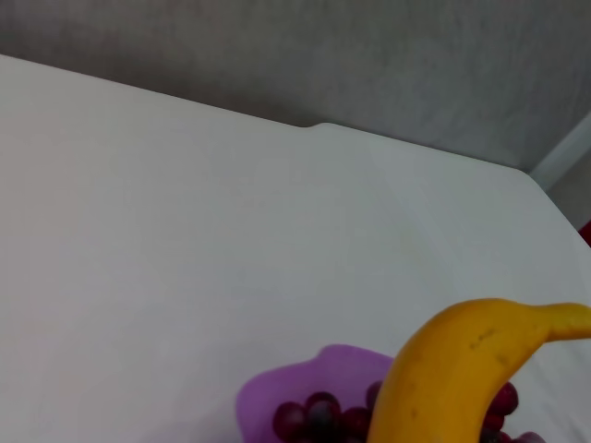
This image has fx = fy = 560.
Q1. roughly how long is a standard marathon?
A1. About 42.2 km

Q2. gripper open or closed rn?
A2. Can't tell, gripper not visible

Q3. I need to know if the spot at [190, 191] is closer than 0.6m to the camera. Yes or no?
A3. Yes

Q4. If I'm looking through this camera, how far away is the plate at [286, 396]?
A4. About 0.344m

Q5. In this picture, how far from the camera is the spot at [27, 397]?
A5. About 0.269m

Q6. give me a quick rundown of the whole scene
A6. A white tabletop fills most of the view, with a plain grey surface beyond it. At the bottom right there's a yellow-orange banana and some dark red grapes on a purple dish. A bit of something red shows at the right edge.

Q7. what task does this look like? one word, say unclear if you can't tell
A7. Unclear

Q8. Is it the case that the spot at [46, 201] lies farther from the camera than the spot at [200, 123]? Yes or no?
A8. No

